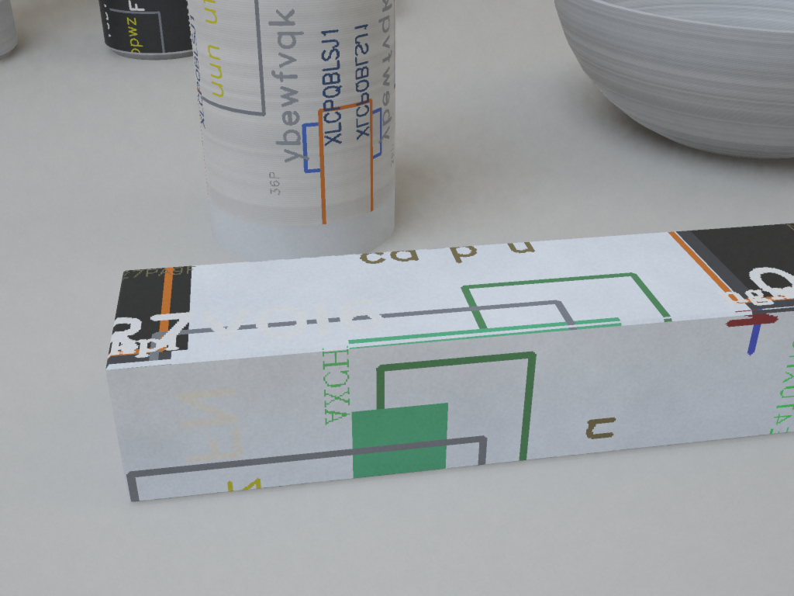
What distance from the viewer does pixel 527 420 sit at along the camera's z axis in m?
0.221

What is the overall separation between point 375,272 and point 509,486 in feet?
0.199

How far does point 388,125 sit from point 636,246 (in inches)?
4.07

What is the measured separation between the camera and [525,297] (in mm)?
221

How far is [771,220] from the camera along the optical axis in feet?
1.142

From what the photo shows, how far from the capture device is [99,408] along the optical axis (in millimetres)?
245

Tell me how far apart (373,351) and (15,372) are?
11.5 cm

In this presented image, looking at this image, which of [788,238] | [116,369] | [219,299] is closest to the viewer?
[116,369]

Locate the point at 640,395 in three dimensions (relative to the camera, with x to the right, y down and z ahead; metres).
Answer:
(0.058, 0.023, 0.223)

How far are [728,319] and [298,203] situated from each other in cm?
14.3

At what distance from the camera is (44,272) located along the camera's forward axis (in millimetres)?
310

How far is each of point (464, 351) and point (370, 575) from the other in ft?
0.170

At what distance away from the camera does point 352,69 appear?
0.287 m

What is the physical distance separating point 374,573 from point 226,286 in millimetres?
76

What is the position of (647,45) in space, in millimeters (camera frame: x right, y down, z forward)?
(95, -96, 356)

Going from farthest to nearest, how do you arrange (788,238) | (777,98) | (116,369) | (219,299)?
(777,98) > (788,238) > (219,299) > (116,369)

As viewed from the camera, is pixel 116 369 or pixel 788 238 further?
pixel 788 238

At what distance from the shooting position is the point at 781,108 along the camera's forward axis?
0.350 m

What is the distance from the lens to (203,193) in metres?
0.366

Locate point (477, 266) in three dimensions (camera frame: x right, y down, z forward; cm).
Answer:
(2.0, -0.8, 23.4)

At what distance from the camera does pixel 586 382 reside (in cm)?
21.8

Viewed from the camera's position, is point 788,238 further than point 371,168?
No

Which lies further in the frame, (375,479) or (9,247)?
(9,247)
